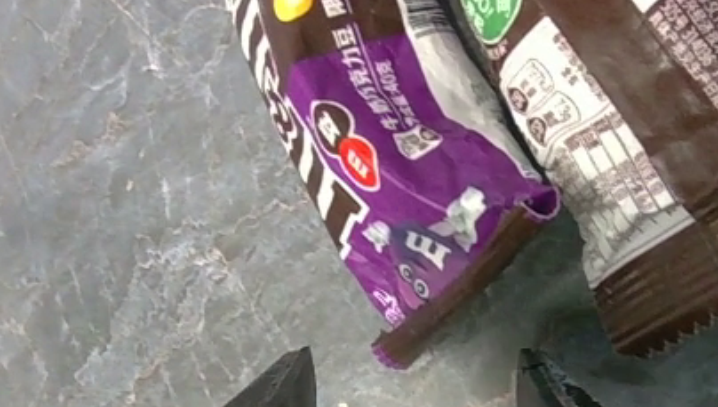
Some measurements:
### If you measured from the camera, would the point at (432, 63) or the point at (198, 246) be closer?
point at (432, 63)

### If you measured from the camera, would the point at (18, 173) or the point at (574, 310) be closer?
point at (574, 310)

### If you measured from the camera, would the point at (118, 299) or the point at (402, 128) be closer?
point at (402, 128)

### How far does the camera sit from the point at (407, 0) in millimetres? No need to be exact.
156

